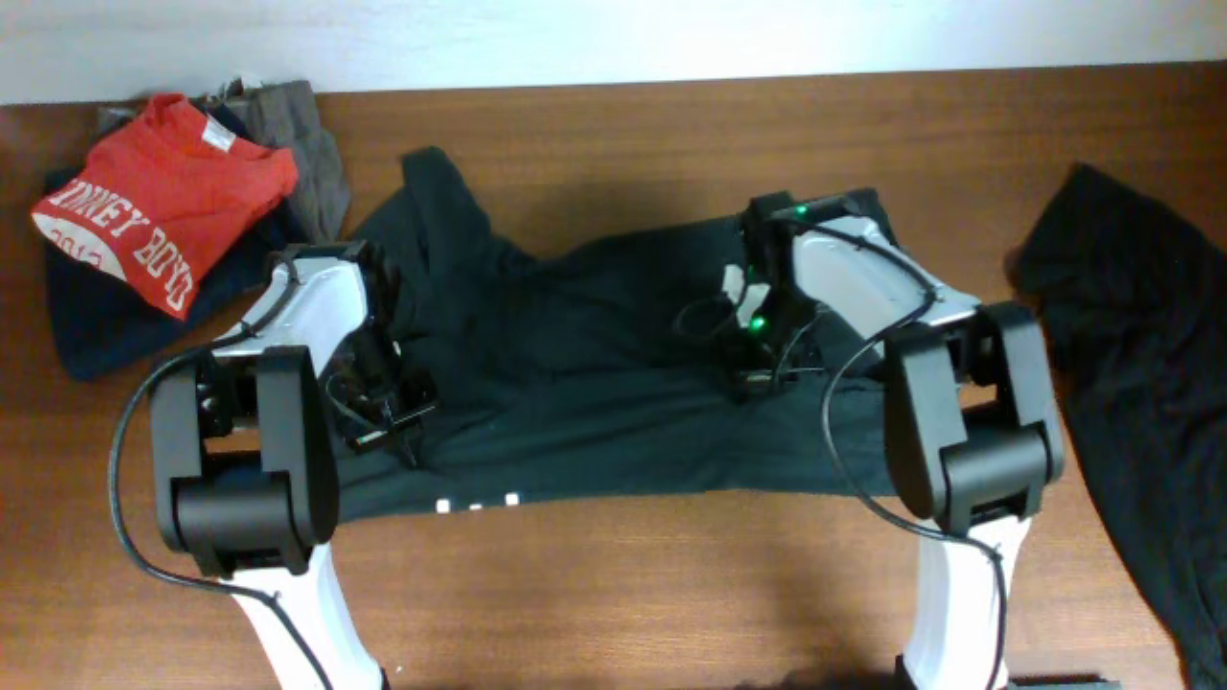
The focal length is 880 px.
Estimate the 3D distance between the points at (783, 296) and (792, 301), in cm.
1.1
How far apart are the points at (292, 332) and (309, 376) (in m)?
0.053
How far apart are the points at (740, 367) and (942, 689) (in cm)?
32.7
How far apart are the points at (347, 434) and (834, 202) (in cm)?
49.2
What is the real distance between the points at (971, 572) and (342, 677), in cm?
44.8
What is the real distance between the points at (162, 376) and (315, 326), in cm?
11.5
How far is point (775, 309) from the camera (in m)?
0.808
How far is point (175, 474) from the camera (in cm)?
52.1
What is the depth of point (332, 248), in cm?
72.6
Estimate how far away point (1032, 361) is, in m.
0.539
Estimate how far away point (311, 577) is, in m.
0.564
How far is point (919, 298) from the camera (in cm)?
58.3
